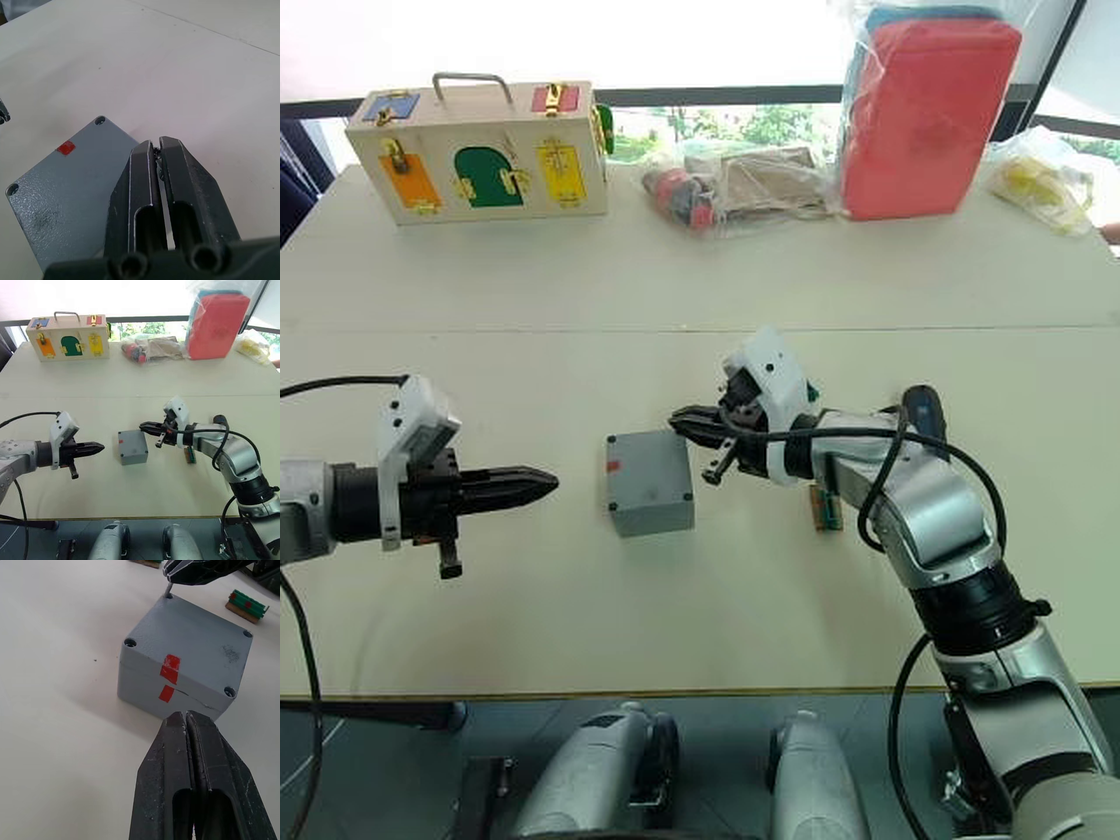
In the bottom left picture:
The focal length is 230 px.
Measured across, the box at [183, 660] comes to 8 centimetres.
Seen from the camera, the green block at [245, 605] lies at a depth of 28 centimetres.
